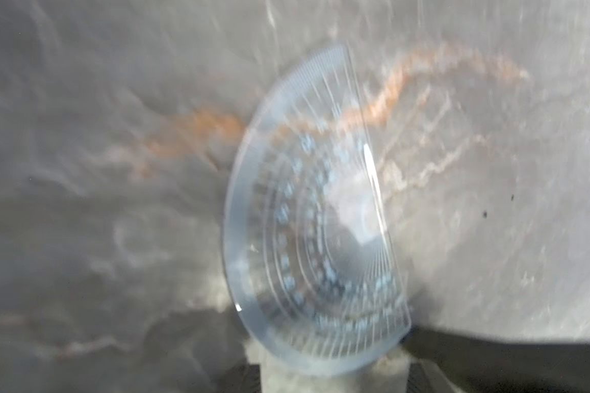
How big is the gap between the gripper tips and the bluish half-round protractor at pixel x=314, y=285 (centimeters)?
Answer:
2.5 cm
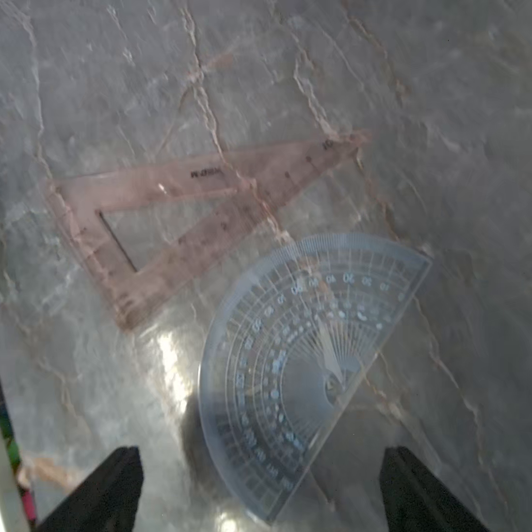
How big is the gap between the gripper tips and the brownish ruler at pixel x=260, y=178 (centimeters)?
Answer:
9.3 cm
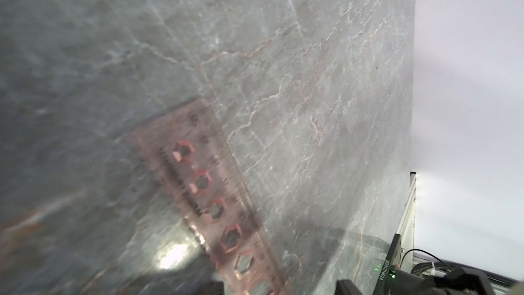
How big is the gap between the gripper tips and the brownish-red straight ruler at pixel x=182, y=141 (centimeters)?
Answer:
7.2 cm
